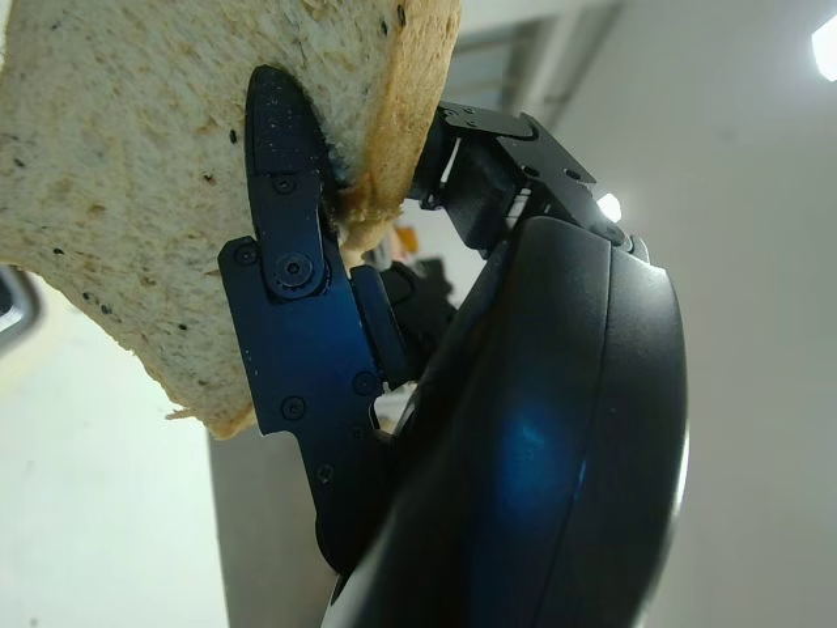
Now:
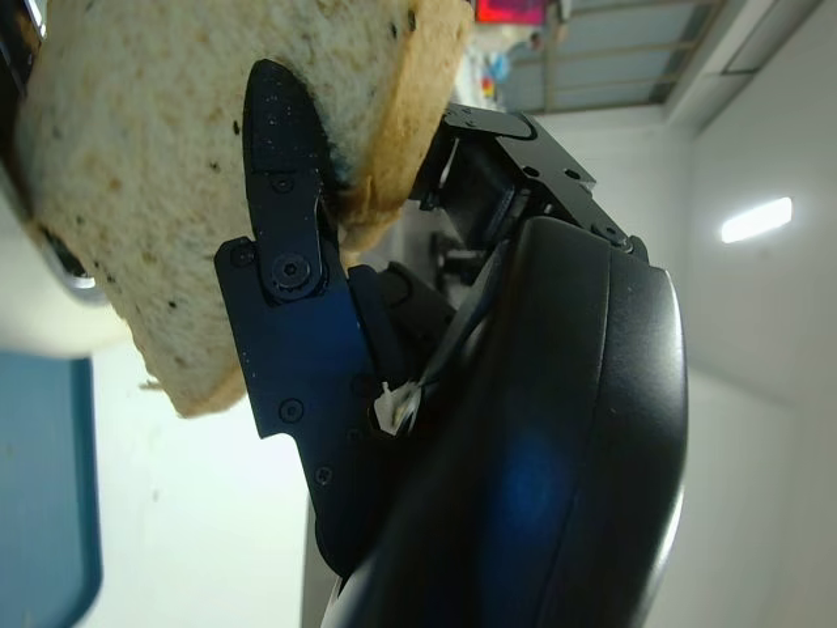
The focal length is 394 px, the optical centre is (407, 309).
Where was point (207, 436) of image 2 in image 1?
[68, 526]
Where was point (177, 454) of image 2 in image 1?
[34, 553]
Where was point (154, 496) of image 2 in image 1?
[17, 603]
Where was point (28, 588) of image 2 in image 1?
out of view
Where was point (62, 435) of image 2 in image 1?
out of view
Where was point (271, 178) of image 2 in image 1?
on the gripper
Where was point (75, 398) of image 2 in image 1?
out of view
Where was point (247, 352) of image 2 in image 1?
on the gripper
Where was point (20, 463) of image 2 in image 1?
out of view
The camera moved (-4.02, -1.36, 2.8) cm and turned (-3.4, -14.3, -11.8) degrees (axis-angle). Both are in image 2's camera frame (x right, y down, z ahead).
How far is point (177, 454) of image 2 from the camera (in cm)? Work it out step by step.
Same point in image 1: (34, 553)
Lens distortion: too large to triangulate
Depth ~ 38.5 cm
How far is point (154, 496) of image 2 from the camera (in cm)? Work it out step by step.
Same point in image 1: (17, 603)
Lens distortion: too large to triangulate
Depth ~ 35.9 cm
